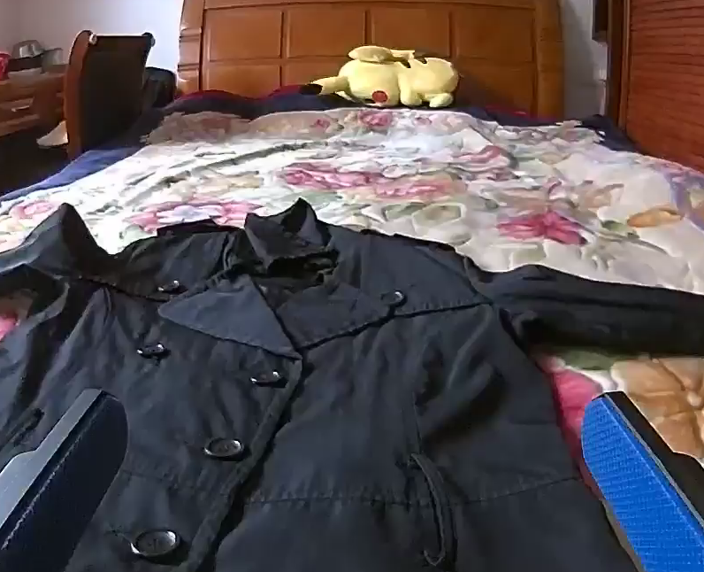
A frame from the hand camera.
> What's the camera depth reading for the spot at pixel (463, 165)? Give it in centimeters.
The picture puts the spot at pixel (463, 165) at a depth of 112.9 cm.
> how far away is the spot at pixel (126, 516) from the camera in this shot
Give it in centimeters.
The range from the camera to the spot at pixel (126, 516) is 23.9 cm.
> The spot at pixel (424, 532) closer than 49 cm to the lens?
Yes
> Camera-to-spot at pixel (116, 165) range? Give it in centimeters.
Along the camera's viewing axis, the spot at pixel (116, 165) is 116.3 cm out.
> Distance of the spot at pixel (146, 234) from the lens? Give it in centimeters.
The z-distance from the camera to the spot at pixel (146, 234) is 70.2 cm.
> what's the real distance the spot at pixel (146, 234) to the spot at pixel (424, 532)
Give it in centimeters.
The 3D distance between the spot at pixel (146, 234) and the spot at pixel (424, 532) comes to 59.0 cm.
